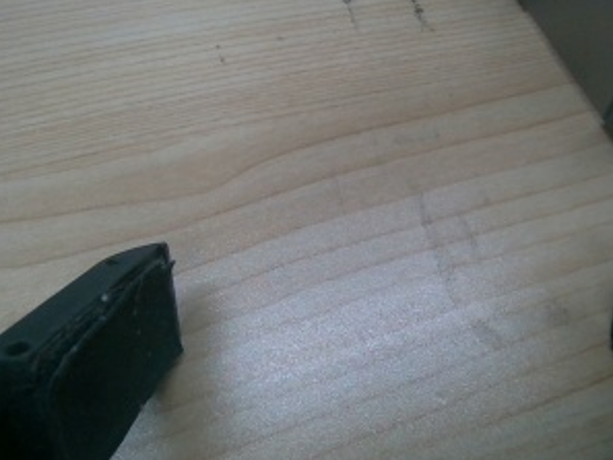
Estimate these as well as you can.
Quick one: depth of the wooden table seen at <271, 141>? I need it in centimetres. Roughly is fine. Write numbers in words. Answer: Thirteen centimetres
What's the depth of the spot at pixel <312, 83> in this frame? I need it in centimetres. Roughly is fine. Write numbers in words. Answer: Thirteen centimetres
Would you say the spot at pixel <267, 211> sits under 20 centimetres away from the camera? Answer: Yes
How far away does the spot at pixel <510, 438> sit from the point where this was shot? I need it in centimetres. Roughly is fine. Write numbers in words. Answer: Nine centimetres
distance from the spot at pixel <267, 211> to the wooden table seen at <271, 141>? I need it in centimetres. Roughly is fine. Write numbers in words. Answer: Two centimetres
Looking at this photo, what's the depth of the spot at pixel <79, 133>? I need it in centimetres. Roughly is fine. Write numbers in words. Answer: Thirteen centimetres
Camera-to-spot at pixel <289, 19> range? I need it in centimetres. Roughly is fine. Write numbers in words. Answer: Fifteen centimetres
